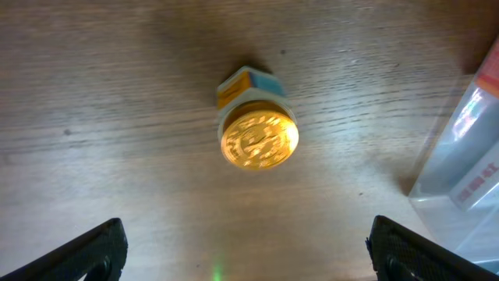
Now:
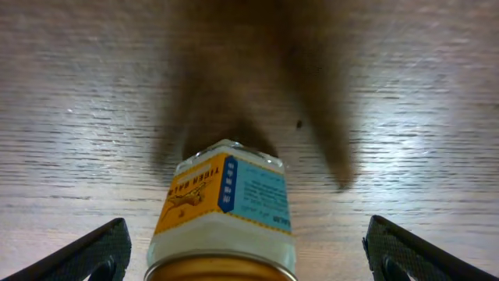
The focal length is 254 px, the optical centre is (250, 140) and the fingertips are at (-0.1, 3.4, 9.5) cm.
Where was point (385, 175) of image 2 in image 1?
[336, 80]
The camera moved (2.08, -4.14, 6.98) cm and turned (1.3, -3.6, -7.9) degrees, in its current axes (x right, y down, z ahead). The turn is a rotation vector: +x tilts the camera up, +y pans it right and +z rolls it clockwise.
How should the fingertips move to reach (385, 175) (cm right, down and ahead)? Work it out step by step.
Same point in image 1: (336, 80)
Lens distortion: small
Corrected for the turn = (336, 80) rotated by (-1.3, 3.6, 7.9) degrees = (361, 98)
Disparity in y = 98 - 175 = -77 px
Pixels from centre = 98 - 140 = -42 px
Depth = (focal length * move down - pixels from centre * move ahead) / disparity = (254 * (-4.14) - (-42) * 6.98) / (-77) = (-1051.56 - (-293.16)) / (-77) = -758.4 / (-77) = 9.8 cm
Right of the camera = (x - centre x) * depth / focal length = (385 - 250) * 9.8 / 254 = 5.2 cm
Down from the camera = (y - centre y) * depth / focal length = (175 - 140) * 9.8 / 254 = 1.4 cm
Offset = (right, down, depth) - fingertips = (5.2, 1.4, 9.8) - (-0.1, 3.4, 9.5) = (5.3, -2.0, 0.3) cm
Would the fingertips close on that exact spot? no
